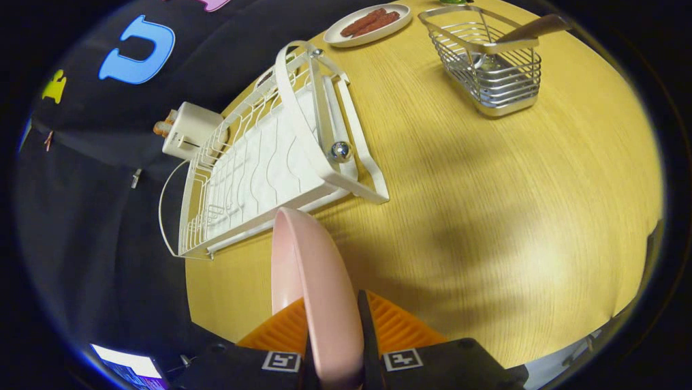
From the look of it, the white dish rack @ column 268, row 162 is 339 mm from the camera.
Comparing how far point column 497, row 311 and point column 297, row 155 are from the camera, the nearer is point column 497, row 311.
Looking at the wooden table @ column 479, row 223 and point column 251, row 258, what sits nearer the lens is the wooden table @ column 479, row 223.
distance from the wooden table @ column 479, row 223 to the white dish rack @ column 268, row 162 is roughly 307 mm
